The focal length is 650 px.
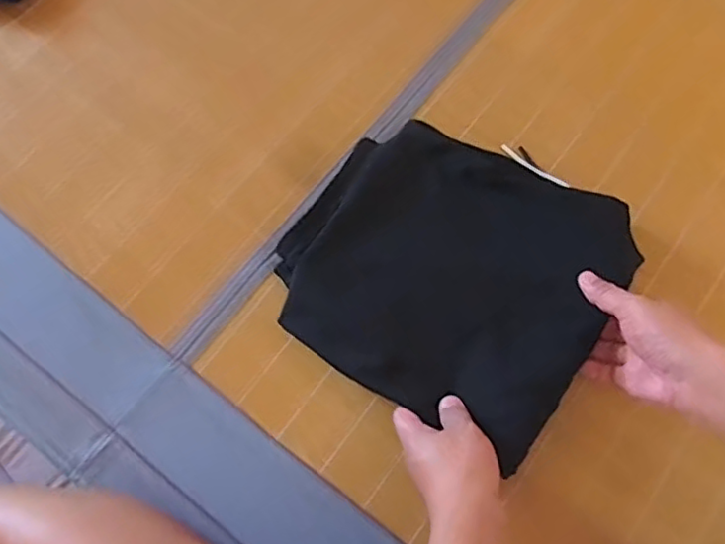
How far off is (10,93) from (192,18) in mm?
221

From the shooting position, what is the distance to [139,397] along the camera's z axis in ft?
2.058

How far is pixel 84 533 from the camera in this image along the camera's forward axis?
0.495 meters

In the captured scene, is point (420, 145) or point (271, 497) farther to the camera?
point (420, 145)

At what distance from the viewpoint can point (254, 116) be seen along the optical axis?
725mm

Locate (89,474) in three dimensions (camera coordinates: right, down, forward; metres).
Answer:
(-0.246, 0.183, 0.600)

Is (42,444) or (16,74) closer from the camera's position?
(42,444)

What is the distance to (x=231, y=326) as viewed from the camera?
2.099ft

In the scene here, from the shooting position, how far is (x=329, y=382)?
0.614 metres

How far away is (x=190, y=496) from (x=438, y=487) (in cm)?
24.5

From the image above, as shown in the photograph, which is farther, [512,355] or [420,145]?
[420,145]

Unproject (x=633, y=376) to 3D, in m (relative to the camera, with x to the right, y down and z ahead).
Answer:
(0.236, 0.091, 0.550)

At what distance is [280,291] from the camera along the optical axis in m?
0.643

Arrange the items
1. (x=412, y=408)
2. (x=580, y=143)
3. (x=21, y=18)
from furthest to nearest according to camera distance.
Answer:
(x=21, y=18) > (x=580, y=143) > (x=412, y=408)

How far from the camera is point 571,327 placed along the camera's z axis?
0.597m

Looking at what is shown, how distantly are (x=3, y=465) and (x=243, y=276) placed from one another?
0.280m

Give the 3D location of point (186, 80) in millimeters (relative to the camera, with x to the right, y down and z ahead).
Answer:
(-198, -217, 744)

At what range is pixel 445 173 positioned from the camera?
637 mm

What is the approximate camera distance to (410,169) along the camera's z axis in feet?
2.090

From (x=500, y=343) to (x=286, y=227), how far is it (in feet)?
0.779

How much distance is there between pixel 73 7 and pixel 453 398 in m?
0.640

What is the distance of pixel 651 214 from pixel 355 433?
0.367 meters

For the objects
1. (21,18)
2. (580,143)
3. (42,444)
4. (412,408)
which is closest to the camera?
(412,408)
